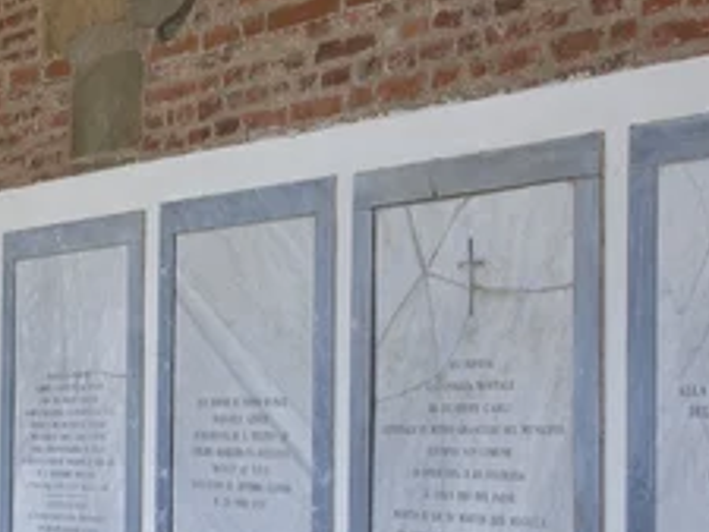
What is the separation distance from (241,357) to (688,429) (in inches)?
63.4

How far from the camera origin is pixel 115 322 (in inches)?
247

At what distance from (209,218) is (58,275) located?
0.88m

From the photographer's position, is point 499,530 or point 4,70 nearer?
point 499,530

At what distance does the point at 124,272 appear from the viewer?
6.24 metres

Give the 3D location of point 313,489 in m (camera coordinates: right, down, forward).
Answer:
(-0.10, 0.53, 5.41)

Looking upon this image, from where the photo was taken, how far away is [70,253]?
6524 mm

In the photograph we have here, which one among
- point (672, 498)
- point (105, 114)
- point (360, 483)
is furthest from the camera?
point (105, 114)

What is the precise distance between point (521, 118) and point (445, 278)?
1.33ft

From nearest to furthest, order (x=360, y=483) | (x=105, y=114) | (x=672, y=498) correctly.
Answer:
(x=672, y=498) → (x=360, y=483) → (x=105, y=114)

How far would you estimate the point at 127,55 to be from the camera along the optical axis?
6385 millimetres

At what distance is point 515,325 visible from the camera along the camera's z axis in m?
4.82

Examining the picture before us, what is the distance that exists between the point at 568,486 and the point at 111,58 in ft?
7.74

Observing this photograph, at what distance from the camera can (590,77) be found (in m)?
4.72

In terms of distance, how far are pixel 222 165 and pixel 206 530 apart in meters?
0.93

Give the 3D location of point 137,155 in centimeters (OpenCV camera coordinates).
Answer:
(-60, -30, 630)

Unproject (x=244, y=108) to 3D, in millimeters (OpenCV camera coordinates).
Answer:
(-282, -403, 5855)

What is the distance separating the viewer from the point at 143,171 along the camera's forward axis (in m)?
6.17

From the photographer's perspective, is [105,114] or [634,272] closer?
[634,272]

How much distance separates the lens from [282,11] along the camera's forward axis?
5.73 meters

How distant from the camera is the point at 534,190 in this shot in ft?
15.7

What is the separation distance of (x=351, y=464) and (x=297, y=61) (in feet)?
3.43

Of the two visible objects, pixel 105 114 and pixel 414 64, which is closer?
pixel 414 64
